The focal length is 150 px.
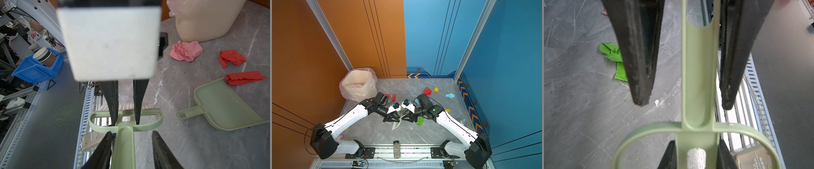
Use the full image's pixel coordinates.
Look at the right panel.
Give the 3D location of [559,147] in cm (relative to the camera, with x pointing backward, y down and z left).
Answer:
(-25.3, 8.4, 17.2)

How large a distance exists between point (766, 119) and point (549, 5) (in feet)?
1.75

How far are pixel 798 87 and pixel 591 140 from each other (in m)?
0.51

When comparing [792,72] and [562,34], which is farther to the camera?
[792,72]

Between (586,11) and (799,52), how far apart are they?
0.64 meters

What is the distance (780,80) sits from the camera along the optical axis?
38.9 cm

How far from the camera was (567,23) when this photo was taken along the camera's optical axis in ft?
1.06

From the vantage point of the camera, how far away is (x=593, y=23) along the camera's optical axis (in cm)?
33.6

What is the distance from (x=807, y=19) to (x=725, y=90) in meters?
0.77

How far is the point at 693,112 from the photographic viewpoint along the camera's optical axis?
0.276 feet

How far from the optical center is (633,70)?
2.70 inches

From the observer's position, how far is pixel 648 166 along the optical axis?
265mm

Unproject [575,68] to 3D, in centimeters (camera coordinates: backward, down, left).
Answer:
(-29.5, -3.0, 18.8)

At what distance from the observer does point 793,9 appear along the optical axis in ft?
1.82

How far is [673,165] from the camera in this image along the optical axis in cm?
8.5

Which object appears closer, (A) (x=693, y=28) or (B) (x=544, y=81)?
(A) (x=693, y=28)

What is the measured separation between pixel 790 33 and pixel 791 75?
0.610 ft

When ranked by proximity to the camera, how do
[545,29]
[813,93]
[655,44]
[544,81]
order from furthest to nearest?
1. [813,93]
2. [545,29]
3. [544,81]
4. [655,44]

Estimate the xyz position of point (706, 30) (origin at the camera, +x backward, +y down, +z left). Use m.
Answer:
(-0.070, -0.025, -0.014)

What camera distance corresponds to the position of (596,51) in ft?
1.03

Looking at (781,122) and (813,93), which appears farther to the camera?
(813,93)

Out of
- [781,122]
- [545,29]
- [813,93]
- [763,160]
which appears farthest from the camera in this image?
[813,93]

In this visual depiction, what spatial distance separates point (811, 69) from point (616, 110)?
22.68 inches
